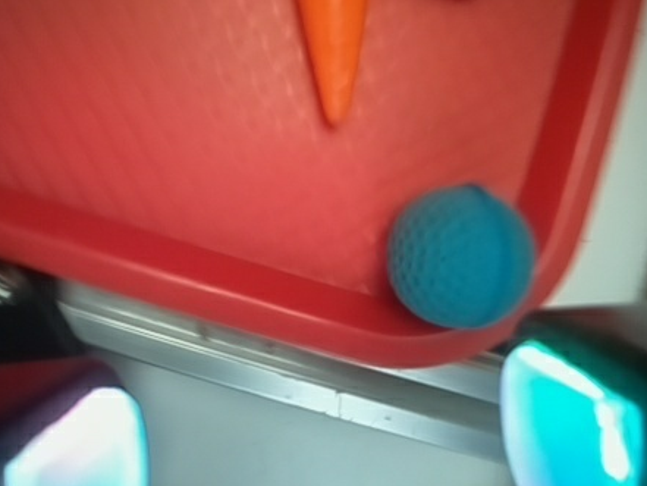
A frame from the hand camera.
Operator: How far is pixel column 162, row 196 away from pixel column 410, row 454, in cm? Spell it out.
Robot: Thirteen centimetres
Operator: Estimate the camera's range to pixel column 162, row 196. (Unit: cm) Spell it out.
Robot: Seventeen centimetres
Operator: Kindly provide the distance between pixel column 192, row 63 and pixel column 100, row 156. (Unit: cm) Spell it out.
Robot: Five centimetres
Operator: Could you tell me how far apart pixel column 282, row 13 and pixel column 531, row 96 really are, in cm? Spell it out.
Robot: Ten centimetres
